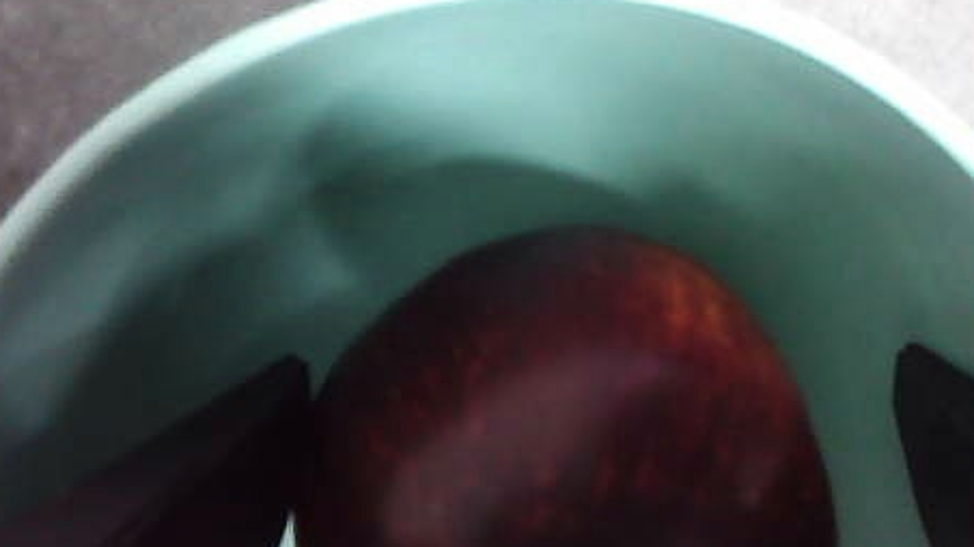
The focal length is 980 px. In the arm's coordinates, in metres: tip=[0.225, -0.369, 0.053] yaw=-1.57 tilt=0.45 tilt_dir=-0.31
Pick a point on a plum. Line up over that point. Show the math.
Plum: pixel (572, 455)
Spot straight below the gripper: (614, 378)
Gap right in the picture ≈ -0.009 m
Gap up in the picture ≈ -0.002 m
Picture right, in the arm's axes = (cos(yaw), sin(yaw)) = (cos(-1.57), sin(-1.57)) = (0.001, -1.000)
Picture up, in the arm's axes = (-sin(yaw), cos(yaw)) = (1.000, 0.001)
Move = gap right · picture right + gap up · picture up = -0.009 · (0.001, -1.000) + (-0.002) · (1.000, 0.001) = (-0.002, 0.009) m
Goal = tip + move = (0.225, -0.369) + (-0.002, 0.009) = (0.223, -0.360) m
Distance to move = √((-0.002)² + 0.009²) = 0.009 m
Lined up before the move (within 0.02 m)? 0.009 < 0.02, so yes
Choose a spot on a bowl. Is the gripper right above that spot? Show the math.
Bowl: pixel (548, 69)
Spot straight below the gripper: (614, 378)
Gap right in the picture ≈ -0.009 m
Gap up in the picture ≈ 0.039 m
Picture right, in the arm's axes = (cos(yaw), sin(yaw)) = (cos(-1.57), sin(-1.57)) = (0.001, -1.000)
Picture up, in the arm's axes = (-sin(yaw), cos(yaw)) = (1.000, 0.001)
Move = gap right · picture right + gap up · picture up = -0.009 · (0.001, -1.000) + 0.039 · (1.000, 0.001) = (0.039, 0.009) m
Goal = tip + move = (0.225, -0.369) + (0.039, 0.009) = (0.264, -0.360) m
Distance to move = √(0.039² + 0.009²) = 0.040 m
Lined up (within 0.02 m)? 0.040 ≥ 0.02, so no
